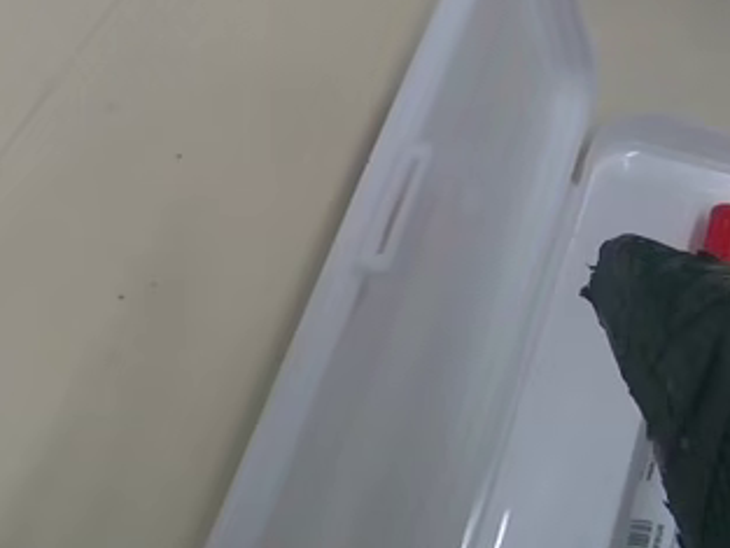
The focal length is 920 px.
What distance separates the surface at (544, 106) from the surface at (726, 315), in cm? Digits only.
17.0

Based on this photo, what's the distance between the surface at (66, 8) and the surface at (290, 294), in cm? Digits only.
14.4

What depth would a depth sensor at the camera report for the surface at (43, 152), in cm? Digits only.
29.2

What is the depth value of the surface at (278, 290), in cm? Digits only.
26.8

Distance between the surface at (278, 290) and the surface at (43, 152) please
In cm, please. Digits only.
9.6

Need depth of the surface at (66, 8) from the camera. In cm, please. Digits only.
31.9

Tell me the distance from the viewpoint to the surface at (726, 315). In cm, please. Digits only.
8.5

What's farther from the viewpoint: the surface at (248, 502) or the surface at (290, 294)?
surface at (290, 294)

